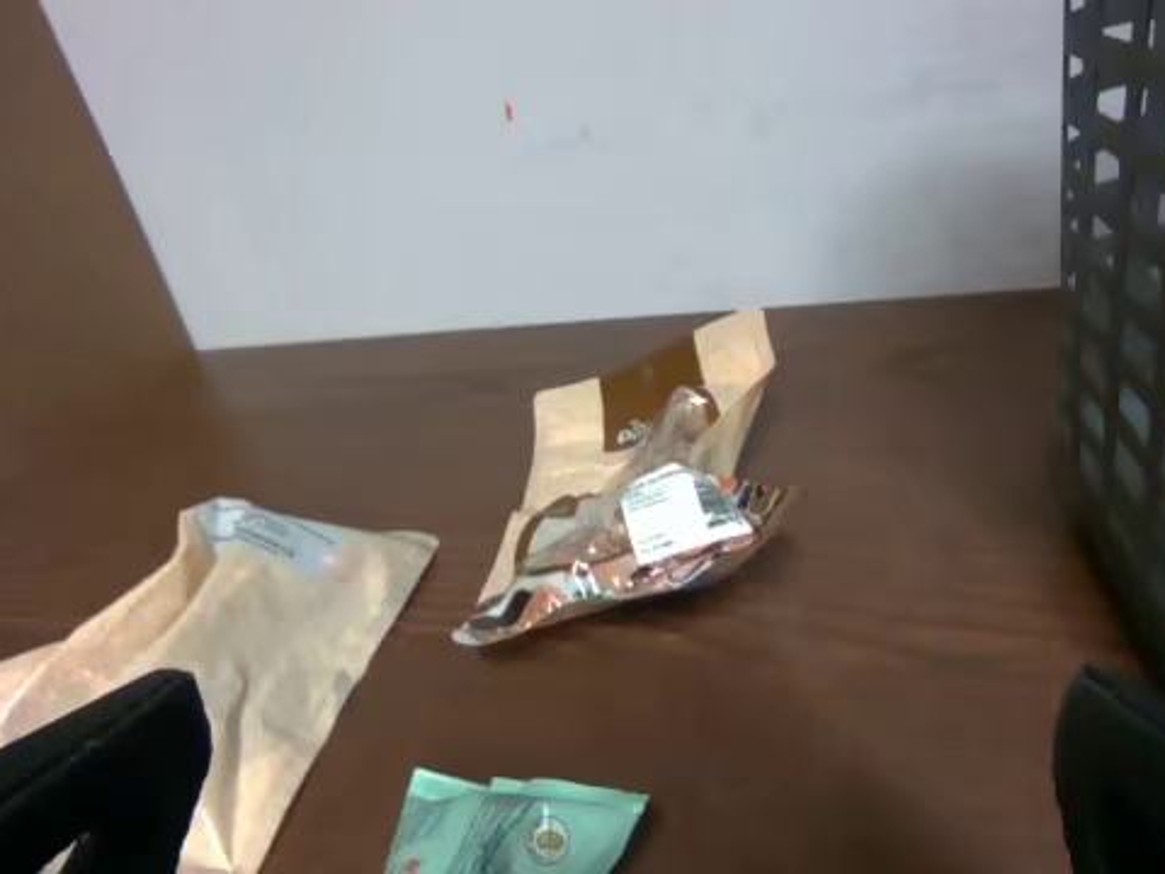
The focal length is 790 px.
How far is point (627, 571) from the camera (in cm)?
32.7
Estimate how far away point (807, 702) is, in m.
0.298
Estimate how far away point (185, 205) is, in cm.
66.7
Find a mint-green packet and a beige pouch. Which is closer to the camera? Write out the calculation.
Mint-green packet: at (508, 826), depth ~ 23.2 cm
Beige pouch: at (265, 610), depth ~ 34.8 cm
Depths: 23.2 < 34.8
Closer: mint-green packet
